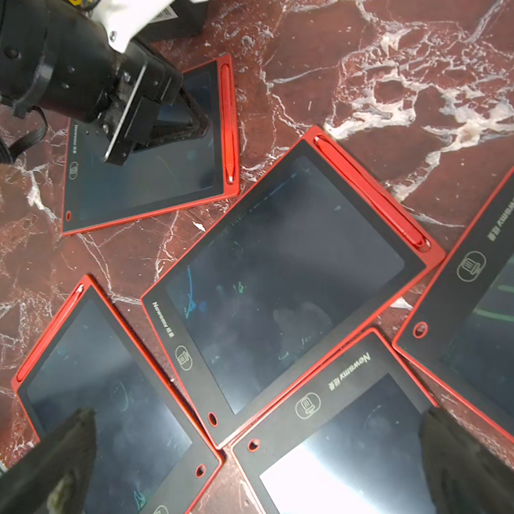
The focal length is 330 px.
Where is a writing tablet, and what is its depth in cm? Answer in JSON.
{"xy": [316, 249], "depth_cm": 26.2}
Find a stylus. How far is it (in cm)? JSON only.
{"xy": [342, 164], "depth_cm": 26.7}
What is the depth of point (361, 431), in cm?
22.6
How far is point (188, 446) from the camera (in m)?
0.270
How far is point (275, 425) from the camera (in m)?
0.248
